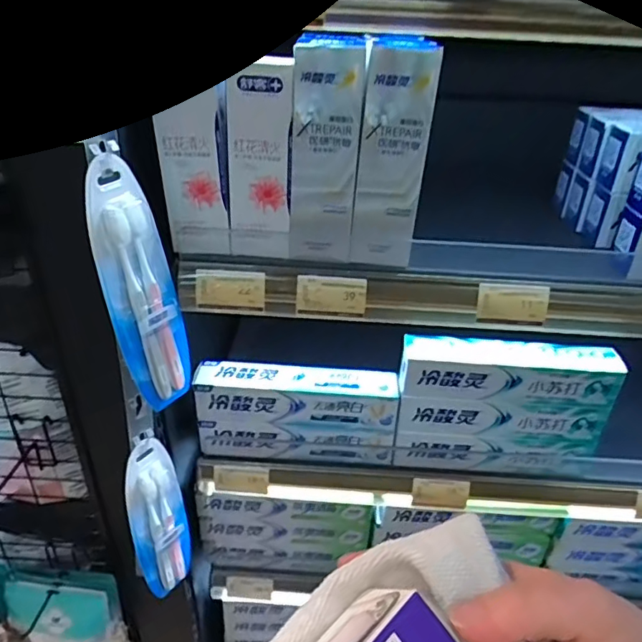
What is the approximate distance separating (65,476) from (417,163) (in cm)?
54.1

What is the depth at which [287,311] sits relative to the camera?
1.735 feet

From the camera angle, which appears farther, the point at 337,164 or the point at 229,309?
the point at 229,309

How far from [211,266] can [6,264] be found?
185mm

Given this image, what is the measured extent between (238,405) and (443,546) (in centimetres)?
40.7

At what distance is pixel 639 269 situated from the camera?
1.714ft

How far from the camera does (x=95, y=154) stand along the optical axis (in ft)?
1.374

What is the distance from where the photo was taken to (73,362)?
1.827 feet

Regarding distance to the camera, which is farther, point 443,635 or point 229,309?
point 229,309

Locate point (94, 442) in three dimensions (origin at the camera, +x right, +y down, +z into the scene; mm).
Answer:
(-254, 136, 614)

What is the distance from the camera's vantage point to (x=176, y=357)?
0.524 meters

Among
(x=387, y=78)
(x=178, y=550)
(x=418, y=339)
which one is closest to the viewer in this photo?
(x=387, y=78)

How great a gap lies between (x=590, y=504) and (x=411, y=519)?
8.74 inches

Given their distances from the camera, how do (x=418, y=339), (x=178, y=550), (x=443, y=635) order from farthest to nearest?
1. (x=178, y=550)
2. (x=418, y=339)
3. (x=443, y=635)

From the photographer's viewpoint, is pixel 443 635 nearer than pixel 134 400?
Yes

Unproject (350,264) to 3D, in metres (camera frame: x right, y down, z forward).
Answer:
(0.029, -0.054, 0.525)

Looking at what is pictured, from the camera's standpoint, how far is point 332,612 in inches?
10.06

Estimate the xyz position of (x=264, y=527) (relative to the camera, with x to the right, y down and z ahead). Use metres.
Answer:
(-0.077, 0.280, 0.740)

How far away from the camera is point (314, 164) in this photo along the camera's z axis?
0.478 meters

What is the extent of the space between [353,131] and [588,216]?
311 mm

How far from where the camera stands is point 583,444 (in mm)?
638

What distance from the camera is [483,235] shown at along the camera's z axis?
997 mm

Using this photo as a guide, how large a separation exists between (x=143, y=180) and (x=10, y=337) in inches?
8.89
